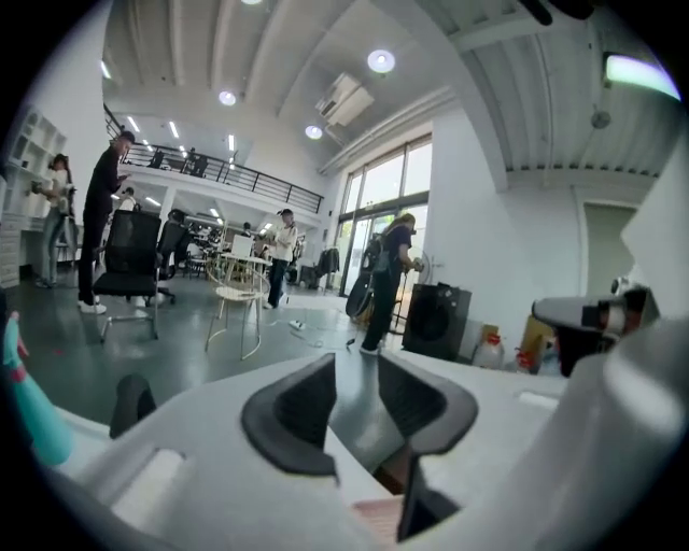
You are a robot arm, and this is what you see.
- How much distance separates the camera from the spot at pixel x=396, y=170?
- 3.78 m.
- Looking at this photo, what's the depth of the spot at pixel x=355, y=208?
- 4.70 m.
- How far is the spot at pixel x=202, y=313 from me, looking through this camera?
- 1.51 m.
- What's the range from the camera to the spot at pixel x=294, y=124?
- 4.44 m.
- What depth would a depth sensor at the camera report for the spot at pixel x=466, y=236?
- 2.13 m.
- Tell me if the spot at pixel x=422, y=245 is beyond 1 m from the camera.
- Yes.
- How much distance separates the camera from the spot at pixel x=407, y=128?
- 3.10 m.
